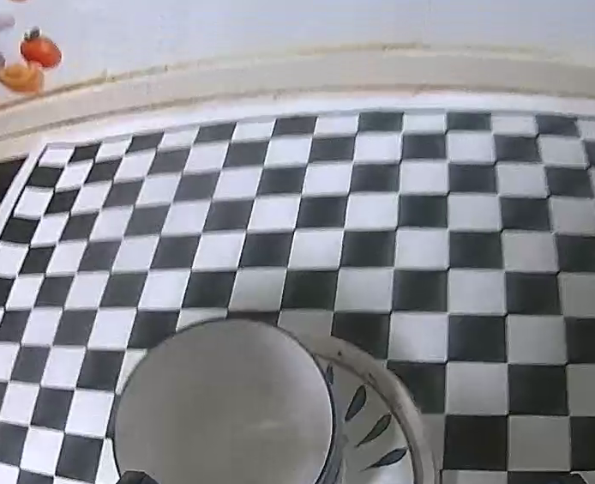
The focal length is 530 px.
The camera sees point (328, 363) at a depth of 30.7 centimetres.
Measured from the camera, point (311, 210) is 43.0 centimetres away.
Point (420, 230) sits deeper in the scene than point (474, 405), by 8.5 centimetres.
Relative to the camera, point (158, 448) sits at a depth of 21.9 centimetres.
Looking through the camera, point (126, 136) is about 55.3 centimetres away.
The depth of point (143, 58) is 54.6 centimetres.
